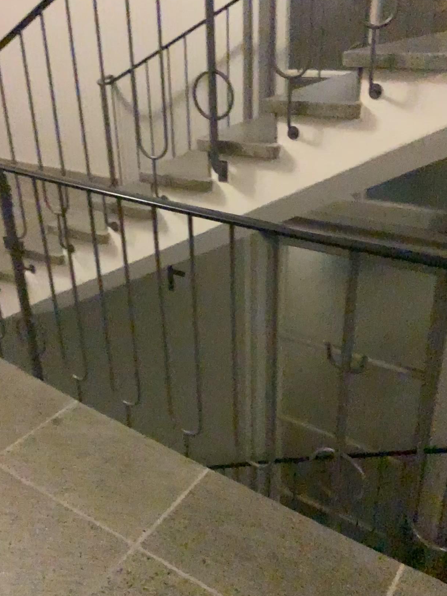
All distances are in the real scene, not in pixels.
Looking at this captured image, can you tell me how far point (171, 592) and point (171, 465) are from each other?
0.49 metres

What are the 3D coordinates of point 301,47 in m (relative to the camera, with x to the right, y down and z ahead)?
(0.47, -1.53, 3.58)

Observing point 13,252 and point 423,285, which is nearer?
point 13,252

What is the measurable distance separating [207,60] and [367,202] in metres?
2.13

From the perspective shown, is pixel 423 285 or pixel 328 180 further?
pixel 423 285

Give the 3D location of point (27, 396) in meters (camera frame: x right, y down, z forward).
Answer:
(-0.80, 0.40, 2.40)

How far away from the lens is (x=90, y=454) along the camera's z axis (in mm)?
2088

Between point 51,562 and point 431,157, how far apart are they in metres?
1.83

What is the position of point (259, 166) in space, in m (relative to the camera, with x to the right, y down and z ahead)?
(0.14, -0.51, 2.29)

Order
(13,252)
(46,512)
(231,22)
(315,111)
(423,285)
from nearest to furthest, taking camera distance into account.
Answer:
1. (46,512)
2. (315,111)
3. (13,252)
4. (231,22)
5. (423,285)

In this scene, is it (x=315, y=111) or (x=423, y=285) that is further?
(x=423, y=285)

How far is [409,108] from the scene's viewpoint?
1.93 meters

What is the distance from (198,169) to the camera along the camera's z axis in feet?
8.70

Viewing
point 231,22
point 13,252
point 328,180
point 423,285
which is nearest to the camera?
point 328,180

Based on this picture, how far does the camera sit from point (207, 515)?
184 cm

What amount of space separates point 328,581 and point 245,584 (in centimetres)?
23

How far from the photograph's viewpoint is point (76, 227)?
2.80 m

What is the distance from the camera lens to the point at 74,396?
7.84 feet

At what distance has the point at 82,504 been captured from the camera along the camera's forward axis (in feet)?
6.17

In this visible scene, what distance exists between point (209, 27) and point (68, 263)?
1.34m

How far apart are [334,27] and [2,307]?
2.52m

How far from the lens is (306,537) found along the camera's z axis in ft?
5.73

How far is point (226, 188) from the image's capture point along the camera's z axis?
7.78 ft
